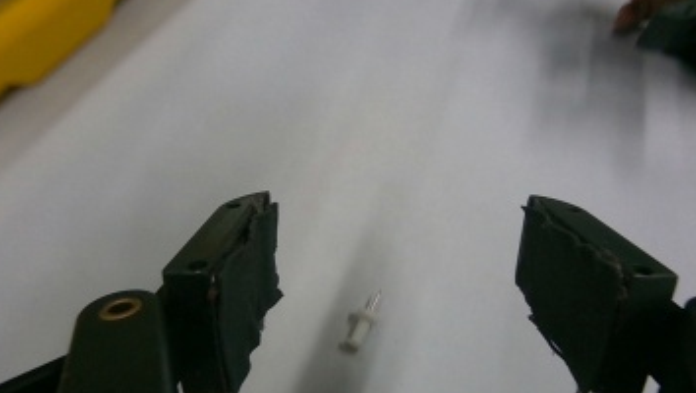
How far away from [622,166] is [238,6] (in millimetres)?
228

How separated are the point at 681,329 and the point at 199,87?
0.637 feet

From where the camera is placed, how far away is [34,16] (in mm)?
170

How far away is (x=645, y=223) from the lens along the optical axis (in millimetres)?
215

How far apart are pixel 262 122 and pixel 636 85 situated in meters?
0.246

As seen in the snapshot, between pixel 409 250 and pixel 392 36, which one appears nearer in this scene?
pixel 409 250

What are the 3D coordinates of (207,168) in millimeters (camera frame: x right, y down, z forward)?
(-58, -12, 178)

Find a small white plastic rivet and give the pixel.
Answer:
(358, 325)

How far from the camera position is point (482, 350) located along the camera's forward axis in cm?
16.2

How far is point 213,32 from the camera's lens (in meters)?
0.220

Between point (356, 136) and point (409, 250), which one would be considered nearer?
point (409, 250)

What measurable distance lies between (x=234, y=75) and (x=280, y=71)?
22 millimetres

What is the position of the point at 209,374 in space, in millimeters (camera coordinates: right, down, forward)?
(-24, 31, 74)

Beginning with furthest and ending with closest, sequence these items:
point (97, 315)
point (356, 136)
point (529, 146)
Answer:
point (529, 146) > point (356, 136) > point (97, 315)

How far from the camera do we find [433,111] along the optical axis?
0.224 metres

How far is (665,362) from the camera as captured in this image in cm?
6.7

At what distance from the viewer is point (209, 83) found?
0.202 metres

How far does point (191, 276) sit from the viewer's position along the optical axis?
70 millimetres
